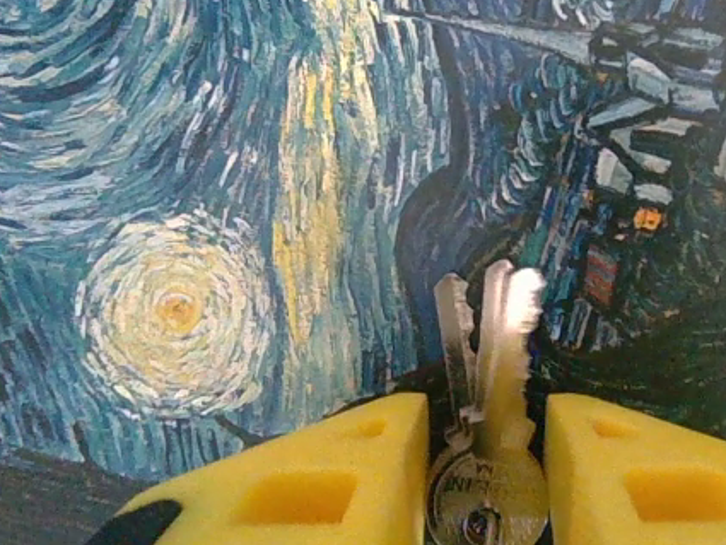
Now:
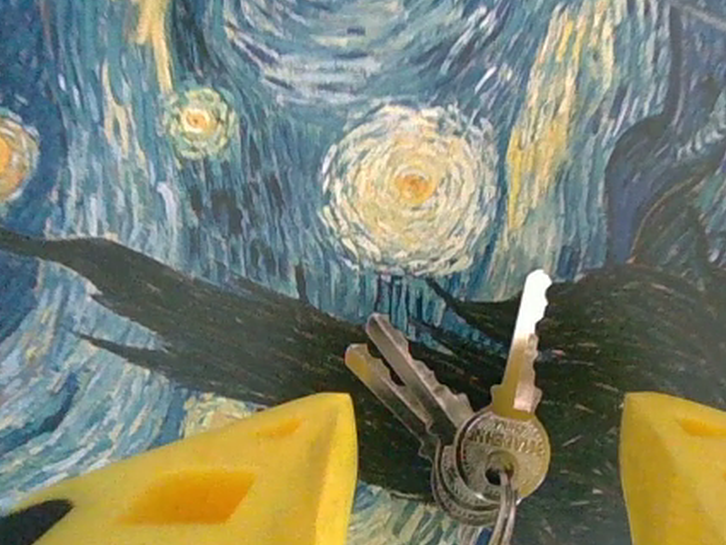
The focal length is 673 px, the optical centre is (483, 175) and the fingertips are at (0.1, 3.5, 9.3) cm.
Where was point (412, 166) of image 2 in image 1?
[170, 289]
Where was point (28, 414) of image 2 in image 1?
out of view
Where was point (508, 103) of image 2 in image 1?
[261, 192]
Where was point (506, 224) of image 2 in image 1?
[291, 338]
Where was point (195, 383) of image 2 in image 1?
out of view
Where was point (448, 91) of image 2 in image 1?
[190, 193]
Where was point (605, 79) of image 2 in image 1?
[370, 136]
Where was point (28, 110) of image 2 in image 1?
out of view
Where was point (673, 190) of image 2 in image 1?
[485, 259]
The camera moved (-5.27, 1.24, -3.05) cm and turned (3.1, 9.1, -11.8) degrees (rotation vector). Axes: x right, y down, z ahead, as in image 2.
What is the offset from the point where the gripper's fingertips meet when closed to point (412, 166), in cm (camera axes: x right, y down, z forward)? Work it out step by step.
In image 1: (170, 289)
Lens distortion: small
With the camera's turn undone = (170, 289) rotated by (-3.1, -9.1, 11.8) degrees = (2, 254)
Shift in x = 2 - 412 = -410 px
Pixels from centre = 2 - 483 = -481 px
Depth = (focal length * move right - pixels from centre * move ahead) / shift = (673 * (-5.27) - (-481) * (-3.05)) / (-410) = (-3546.71 - 1467.05) / (-410) = -5013.76 / (-410) = 12.2 cm
Right of the camera = (x - centre x) * depth / focal length = (412 - 483) * 12.2 / 673 = -1.3 cm
Down from the camera = (y - centre y) * depth / focal length = (166 - 175) * 12.2 / 673 = -0.2 cm
From the fingertips = (right, down, depth) - fingertips = (-1.3, -0.2, 12.2) - (0.1, 3.5, 9.3) = (-1.4, -3.7, 2.9) cm
Between the fingers? no
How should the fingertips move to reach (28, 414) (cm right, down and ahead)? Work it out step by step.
In image 1: out of view, so can't triangulate
Depth by eye ~ 11.7 cm
Right of the camera = (x - centre x) * depth / focal length = (28 - 483) * 11.7 / 673 = -7.9 cm
Down from the camera = (y - centre y) * depth / focal length = (414 - 175) * 11.7 / 673 = 4.2 cm
From the fingertips = (right, down, depth) - fingertips = (-7.9, 4.2, 11.7) - (0.1, 3.5, 9.3) = (-8.0, 0.7, 2.4) cm
Between the fingers? no
